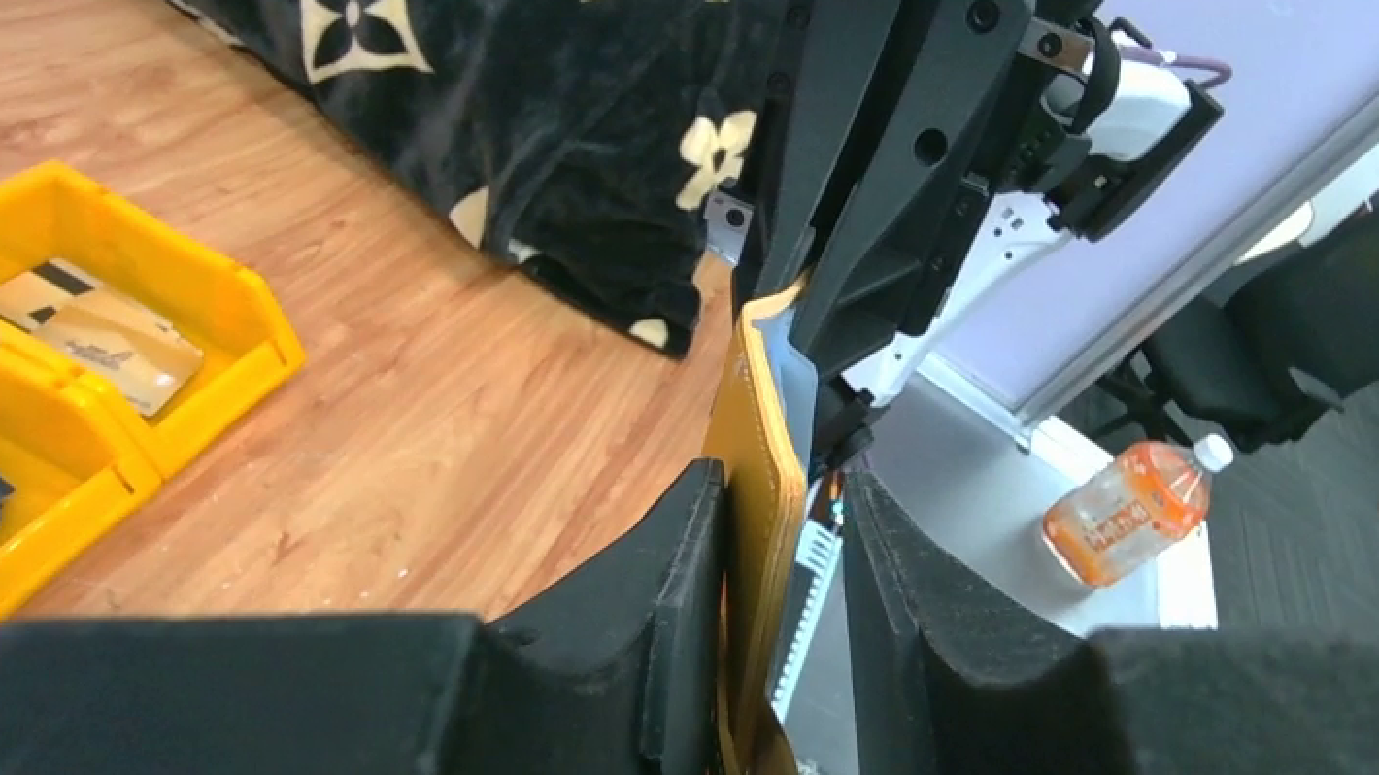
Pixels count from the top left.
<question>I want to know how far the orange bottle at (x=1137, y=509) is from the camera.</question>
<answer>79.9 cm</answer>
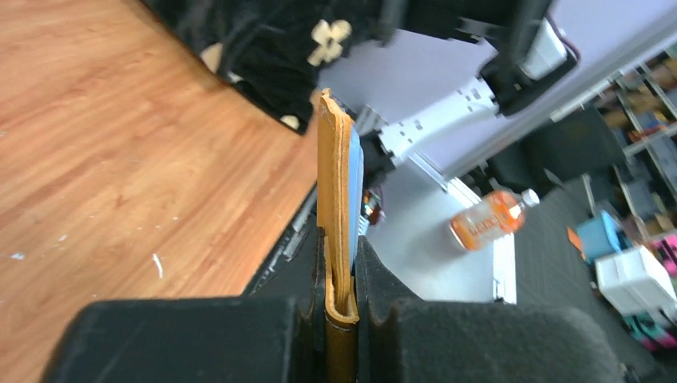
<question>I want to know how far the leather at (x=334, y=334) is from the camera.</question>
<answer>8.3 cm</answer>
